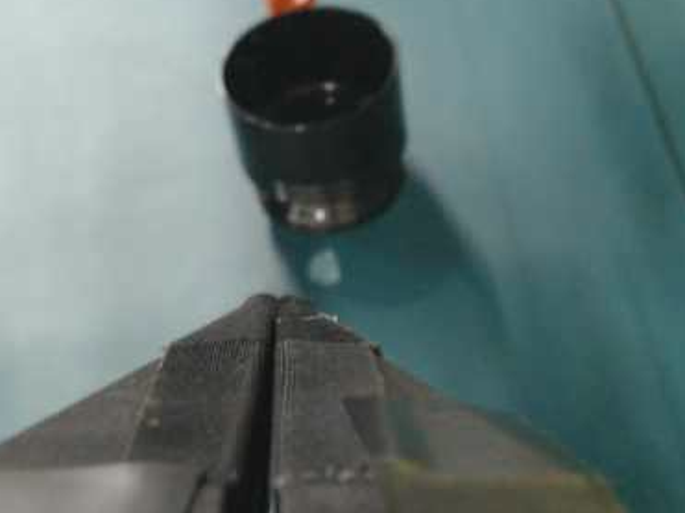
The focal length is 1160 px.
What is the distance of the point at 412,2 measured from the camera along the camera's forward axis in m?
0.586

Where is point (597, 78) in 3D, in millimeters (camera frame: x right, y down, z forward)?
(116, -81, 532)

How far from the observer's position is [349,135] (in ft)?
1.452

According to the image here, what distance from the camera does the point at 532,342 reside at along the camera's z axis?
439 mm

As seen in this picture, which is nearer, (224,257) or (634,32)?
(224,257)

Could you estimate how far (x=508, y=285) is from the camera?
0.459 meters

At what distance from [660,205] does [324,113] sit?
0.151 m

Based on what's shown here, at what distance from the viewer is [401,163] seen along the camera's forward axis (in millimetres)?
491

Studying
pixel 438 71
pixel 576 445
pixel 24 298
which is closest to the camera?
pixel 576 445

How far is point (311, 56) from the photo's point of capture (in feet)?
1.667

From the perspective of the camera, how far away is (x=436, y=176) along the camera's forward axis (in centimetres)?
50.4

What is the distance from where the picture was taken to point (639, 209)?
1.563 ft

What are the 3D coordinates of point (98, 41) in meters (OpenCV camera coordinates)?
(-0.125, -0.110, 0.598)

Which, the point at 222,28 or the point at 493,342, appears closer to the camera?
the point at 493,342

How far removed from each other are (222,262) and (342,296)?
56mm

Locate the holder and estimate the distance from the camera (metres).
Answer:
[314, 98], 0.519 metres

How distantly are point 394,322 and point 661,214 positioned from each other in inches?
4.69

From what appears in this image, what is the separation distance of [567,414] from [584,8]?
0.236m
